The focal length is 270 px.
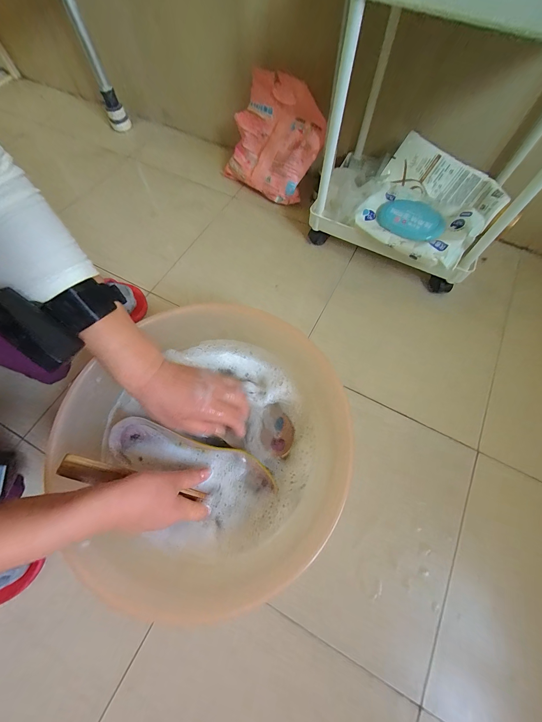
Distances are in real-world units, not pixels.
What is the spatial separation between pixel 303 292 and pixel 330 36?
1.153ft

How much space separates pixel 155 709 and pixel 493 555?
17.40 inches

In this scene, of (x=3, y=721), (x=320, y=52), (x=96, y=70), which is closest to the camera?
(x=3, y=721)

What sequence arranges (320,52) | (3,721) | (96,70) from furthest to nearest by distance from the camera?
(96,70) → (320,52) → (3,721)

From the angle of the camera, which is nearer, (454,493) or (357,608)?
(357,608)

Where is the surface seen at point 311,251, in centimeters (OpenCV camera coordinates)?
(8.2, -22.2, 55.5)

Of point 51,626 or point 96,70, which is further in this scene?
point 96,70

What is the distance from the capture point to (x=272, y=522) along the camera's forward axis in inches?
12.45

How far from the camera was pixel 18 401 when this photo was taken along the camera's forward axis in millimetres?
462

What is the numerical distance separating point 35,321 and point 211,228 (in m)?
0.451

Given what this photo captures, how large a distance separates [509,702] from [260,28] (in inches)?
40.84

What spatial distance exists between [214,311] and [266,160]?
1.302 ft

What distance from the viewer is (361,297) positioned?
1.689 ft

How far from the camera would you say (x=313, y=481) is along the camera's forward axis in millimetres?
334

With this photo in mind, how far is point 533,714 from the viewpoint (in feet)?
0.978

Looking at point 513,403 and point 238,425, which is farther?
point 513,403

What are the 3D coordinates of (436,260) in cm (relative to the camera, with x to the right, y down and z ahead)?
(25.1, -15.4, 41.8)

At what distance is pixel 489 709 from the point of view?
0.981 ft

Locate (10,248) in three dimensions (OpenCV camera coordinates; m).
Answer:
(-0.215, -0.092, 0.226)

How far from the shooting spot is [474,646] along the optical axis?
1.053 ft

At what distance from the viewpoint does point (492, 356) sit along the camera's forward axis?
486mm

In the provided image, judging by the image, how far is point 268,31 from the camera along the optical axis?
19.16 inches

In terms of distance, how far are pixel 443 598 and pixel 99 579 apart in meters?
0.391
